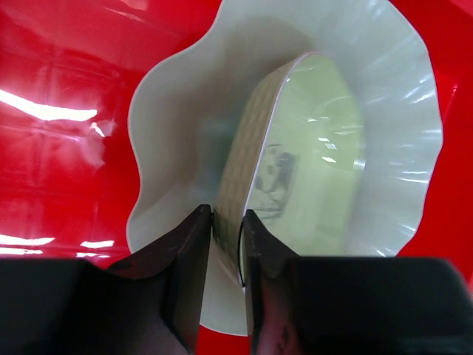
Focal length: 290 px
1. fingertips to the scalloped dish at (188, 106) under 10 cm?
Yes
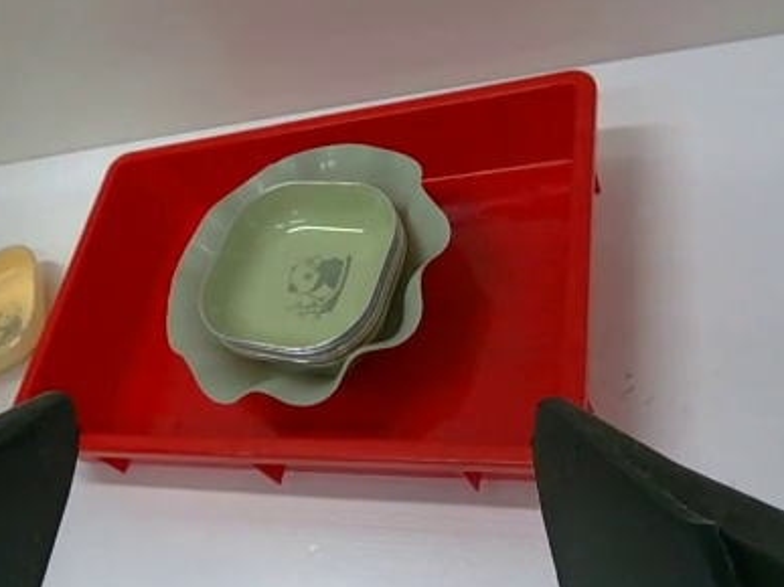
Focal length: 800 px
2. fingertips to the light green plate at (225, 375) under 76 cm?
Yes
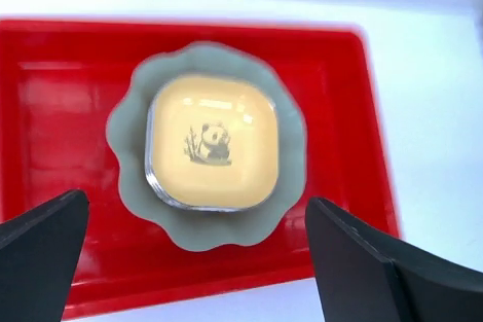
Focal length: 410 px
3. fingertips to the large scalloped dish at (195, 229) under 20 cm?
No
